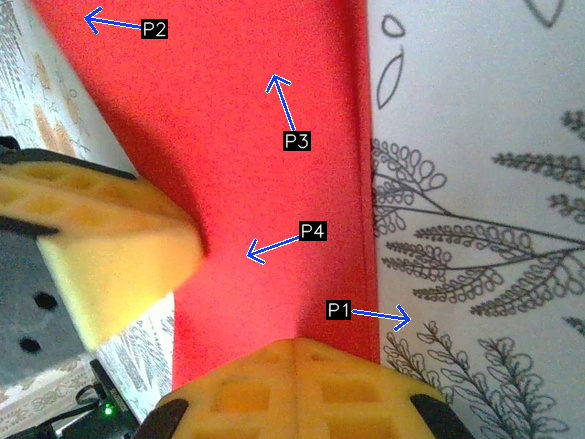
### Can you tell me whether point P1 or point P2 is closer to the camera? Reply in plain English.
Out of point P1 and point P2, closest to the camera is point P1.

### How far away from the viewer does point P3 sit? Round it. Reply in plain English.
The z-distance from the camera to point P3 is 0.06 meters.

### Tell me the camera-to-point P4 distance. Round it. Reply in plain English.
Along the camera's viewing axis, point P4 is 0.10 meters out.

